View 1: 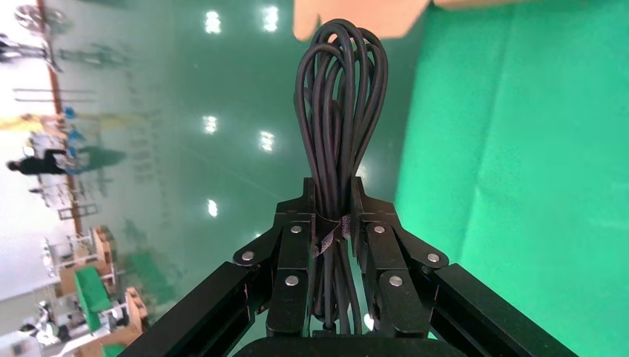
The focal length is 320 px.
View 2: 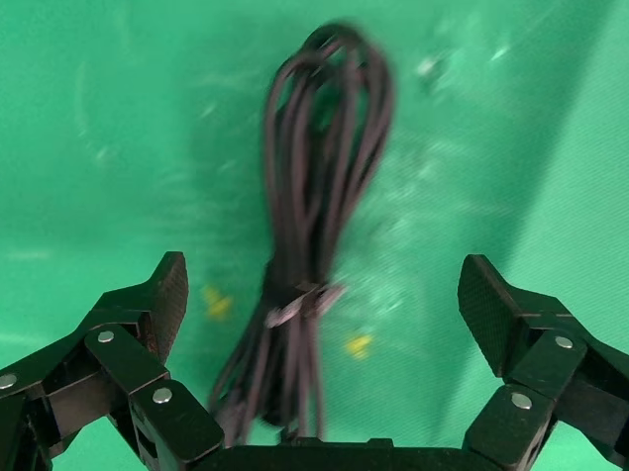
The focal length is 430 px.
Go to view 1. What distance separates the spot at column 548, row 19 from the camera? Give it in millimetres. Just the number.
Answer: 292
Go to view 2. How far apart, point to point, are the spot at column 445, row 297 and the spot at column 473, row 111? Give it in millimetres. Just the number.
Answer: 77
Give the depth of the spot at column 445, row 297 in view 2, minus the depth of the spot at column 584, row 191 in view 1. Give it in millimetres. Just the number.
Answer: -101
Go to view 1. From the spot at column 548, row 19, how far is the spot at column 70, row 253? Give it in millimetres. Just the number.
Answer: 4275
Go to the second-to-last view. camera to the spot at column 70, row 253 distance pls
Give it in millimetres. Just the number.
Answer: 3385
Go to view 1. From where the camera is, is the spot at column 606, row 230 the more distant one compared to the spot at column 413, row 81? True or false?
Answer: false
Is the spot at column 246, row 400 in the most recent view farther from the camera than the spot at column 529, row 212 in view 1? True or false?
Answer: false
